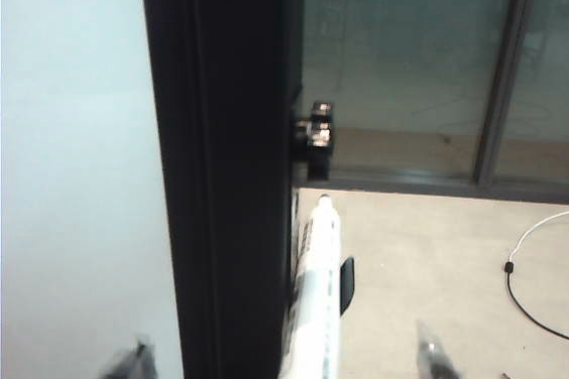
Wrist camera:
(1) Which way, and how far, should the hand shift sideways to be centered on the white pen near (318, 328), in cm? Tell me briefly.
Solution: For the white pen near (318, 328): 0.6cm to the right.
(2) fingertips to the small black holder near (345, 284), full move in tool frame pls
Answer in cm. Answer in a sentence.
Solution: It's 1.3cm to the right, 2.7cm down and 4.7cm forward in the gripper's frame.
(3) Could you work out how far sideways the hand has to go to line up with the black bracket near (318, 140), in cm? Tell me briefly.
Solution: My estimate is 0.5cm to the right.
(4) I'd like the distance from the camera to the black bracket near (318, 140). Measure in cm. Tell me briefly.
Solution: 12.0cm, roughly.
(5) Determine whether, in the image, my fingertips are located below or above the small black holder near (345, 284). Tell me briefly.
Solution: The fingertips appear below the small black holder near (345, 284) in the image.
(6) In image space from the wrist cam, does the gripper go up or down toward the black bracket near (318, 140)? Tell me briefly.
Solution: Shift up.
